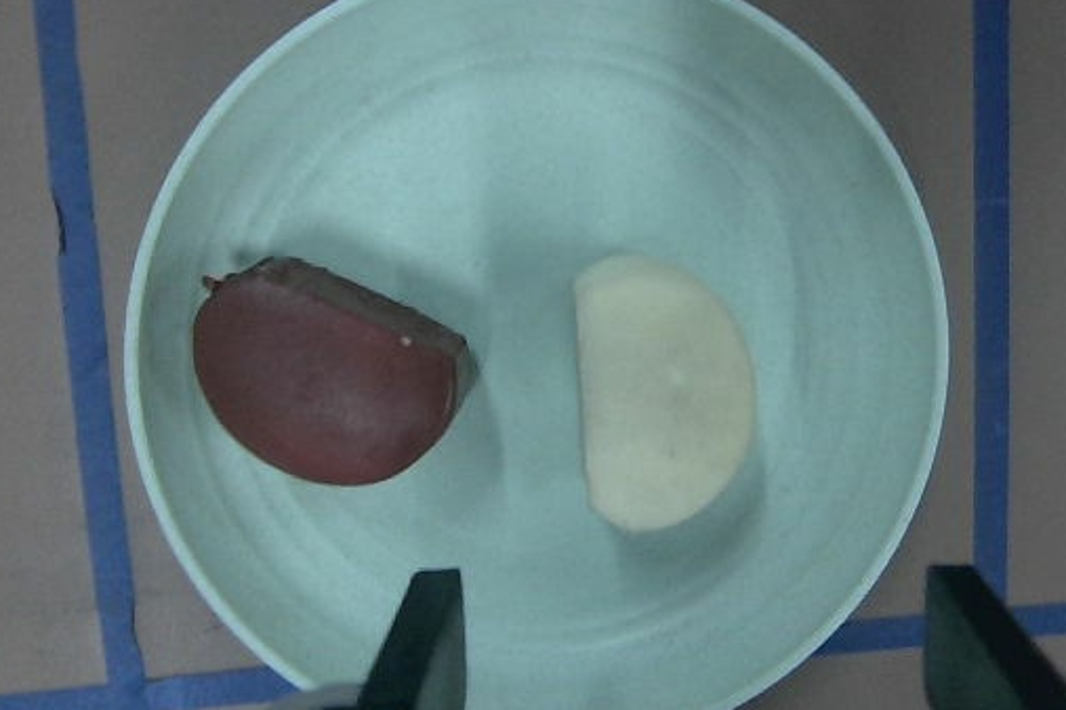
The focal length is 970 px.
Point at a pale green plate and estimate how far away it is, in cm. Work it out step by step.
Location: (495, 120)
Opposite edges: (161, 195), (917, 501)
Size in the image = sqrt((917 - 161)**2 + (501 - 195)**2) = 816 px
Physical size ~ 19.7 cm
Distance from the camera = focal length * physical size / size in the image = 970 * 19.7 / 816 = 23.4 cm
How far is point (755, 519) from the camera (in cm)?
26.6
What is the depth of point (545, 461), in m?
0.261
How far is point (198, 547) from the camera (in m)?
0.237
